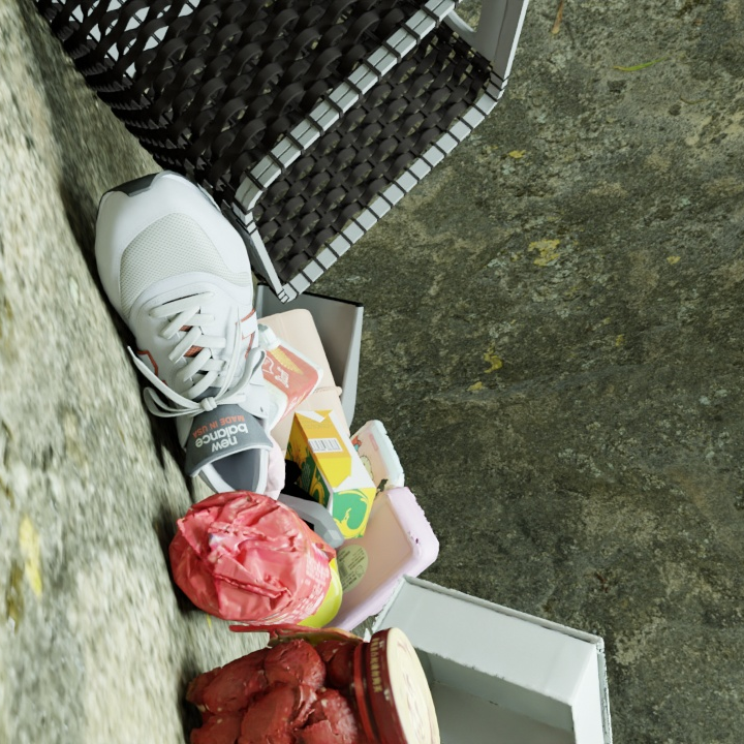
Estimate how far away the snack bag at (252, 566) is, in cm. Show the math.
Edges: (169, 556), (335, 556)
Real size ≈ 10.1 cm
Size in the image = 335 - 169 = 166 px
Focal length ≈ 950 px
Depth = focal length * real size / size in the image = 950 * 10.1 / 166 = 57.8 cm
